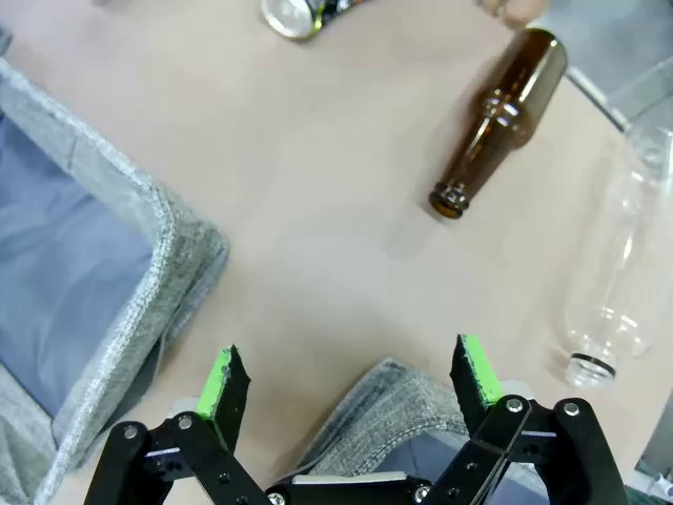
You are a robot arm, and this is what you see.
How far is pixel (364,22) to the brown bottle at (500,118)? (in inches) 5in
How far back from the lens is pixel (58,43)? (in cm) 23cm
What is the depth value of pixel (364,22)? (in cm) 27cm
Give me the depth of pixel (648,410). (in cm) 27cm
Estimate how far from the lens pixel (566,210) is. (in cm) 28cm
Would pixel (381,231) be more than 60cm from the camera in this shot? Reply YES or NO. NO
